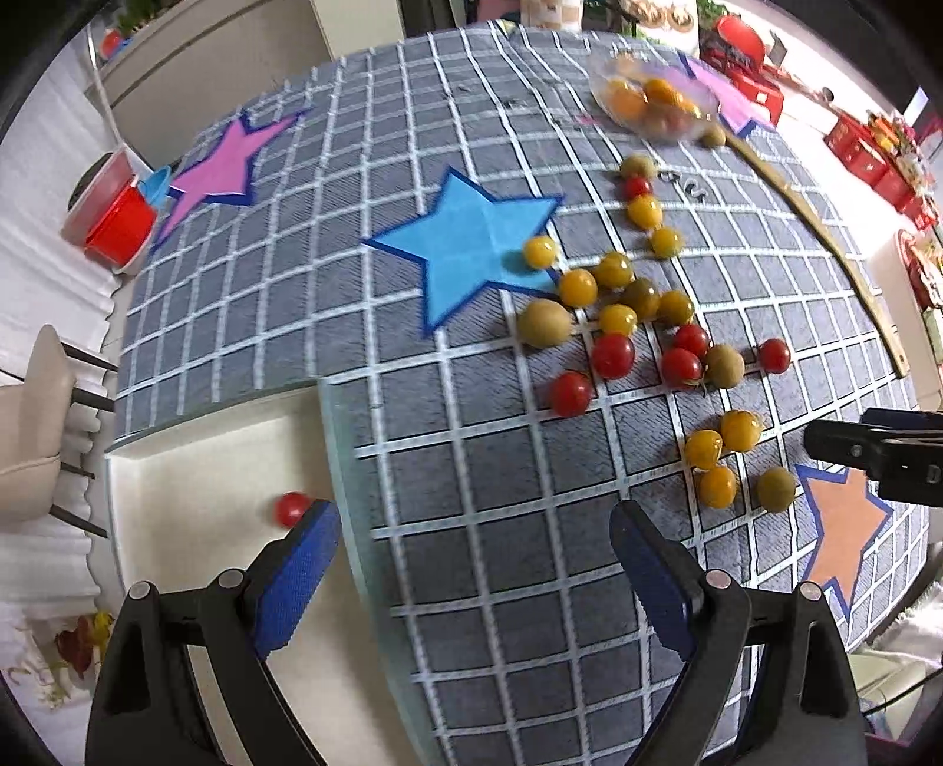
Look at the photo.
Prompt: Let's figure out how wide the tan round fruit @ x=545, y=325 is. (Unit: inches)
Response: 1.1 inches.

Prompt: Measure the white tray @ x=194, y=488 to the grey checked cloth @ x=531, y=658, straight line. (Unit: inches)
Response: 8.9 inches.

